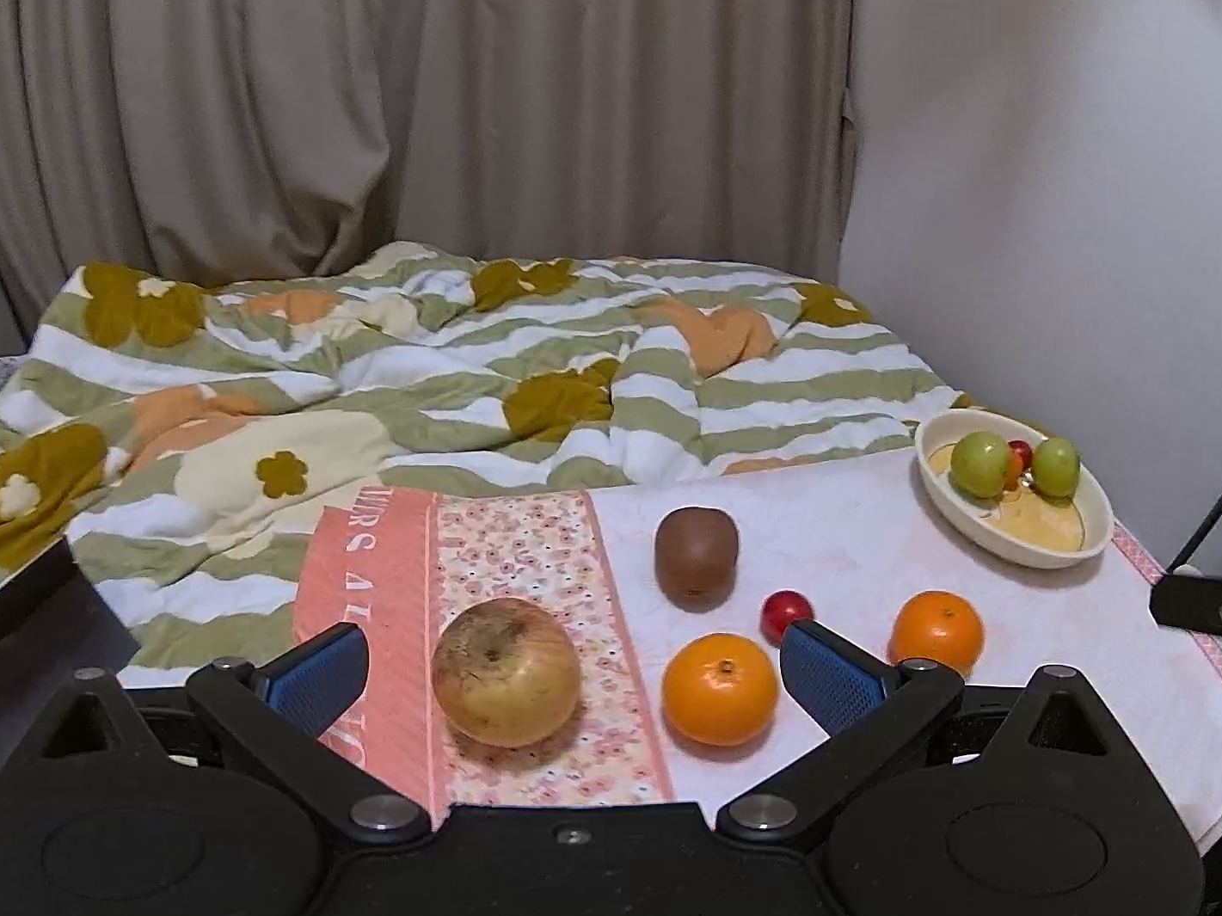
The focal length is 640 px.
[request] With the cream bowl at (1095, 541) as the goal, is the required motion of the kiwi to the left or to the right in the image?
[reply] Right.
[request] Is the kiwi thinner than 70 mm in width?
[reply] Yes.
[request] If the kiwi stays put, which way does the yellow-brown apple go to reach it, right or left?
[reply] Right.
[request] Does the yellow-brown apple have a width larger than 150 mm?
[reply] No.
